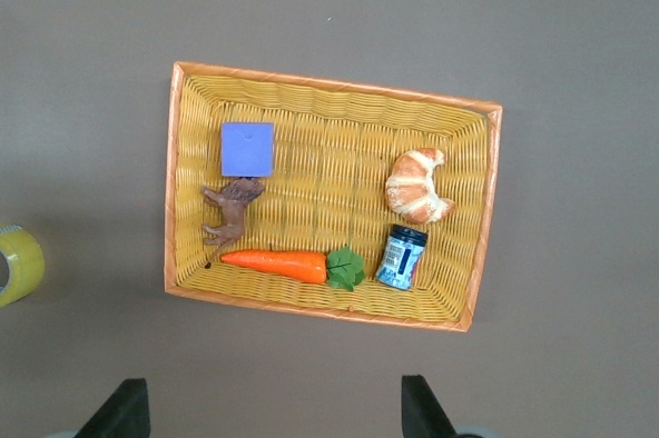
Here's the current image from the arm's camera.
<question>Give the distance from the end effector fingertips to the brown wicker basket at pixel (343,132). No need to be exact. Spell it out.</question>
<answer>Eighteen inches</answer>
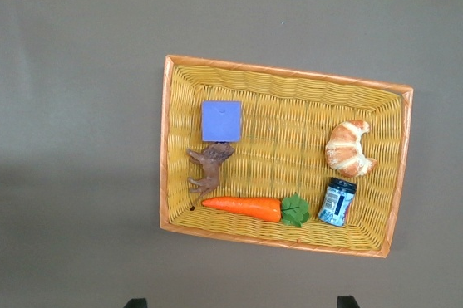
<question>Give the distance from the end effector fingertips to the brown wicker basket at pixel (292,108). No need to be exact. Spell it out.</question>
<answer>Eighteen inches</answer>
